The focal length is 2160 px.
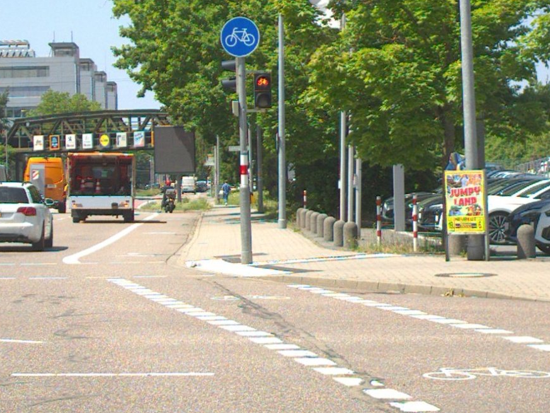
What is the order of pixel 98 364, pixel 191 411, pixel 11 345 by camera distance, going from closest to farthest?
pixel 191 411 → pixel 98 364 → pixel 11 345

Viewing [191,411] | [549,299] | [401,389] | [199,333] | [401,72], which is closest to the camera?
[191,411]

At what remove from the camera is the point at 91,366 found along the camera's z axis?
15748 millimetres

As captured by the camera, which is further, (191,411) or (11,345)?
(11,345)

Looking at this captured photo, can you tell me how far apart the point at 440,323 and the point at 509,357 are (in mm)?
3688

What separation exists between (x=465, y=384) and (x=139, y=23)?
51.8 meters

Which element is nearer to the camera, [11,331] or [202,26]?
[11,331]

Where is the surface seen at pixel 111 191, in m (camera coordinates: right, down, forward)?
(-5.53, -0.49, 72.65)

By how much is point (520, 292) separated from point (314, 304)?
2.86 m

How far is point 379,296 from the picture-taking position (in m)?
24.6

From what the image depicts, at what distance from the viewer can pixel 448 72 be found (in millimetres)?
32685

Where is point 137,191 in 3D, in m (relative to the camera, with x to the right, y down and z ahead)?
(-4.62, -0.49, 72.62)

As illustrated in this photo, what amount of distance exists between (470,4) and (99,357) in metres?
17.7

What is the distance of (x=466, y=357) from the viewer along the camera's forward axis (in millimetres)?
16181

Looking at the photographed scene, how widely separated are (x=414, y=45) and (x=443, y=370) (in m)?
17.7

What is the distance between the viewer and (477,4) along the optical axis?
3463cm

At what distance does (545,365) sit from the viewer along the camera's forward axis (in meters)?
15.6

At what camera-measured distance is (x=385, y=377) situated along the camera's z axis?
48.3 feet

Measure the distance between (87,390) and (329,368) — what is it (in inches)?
85.2

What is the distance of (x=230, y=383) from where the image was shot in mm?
14401

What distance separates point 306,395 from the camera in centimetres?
1372

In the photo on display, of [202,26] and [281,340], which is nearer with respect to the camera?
[281,340]

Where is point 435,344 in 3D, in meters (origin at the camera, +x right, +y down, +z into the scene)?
(1.28, 1.10, 17.33)
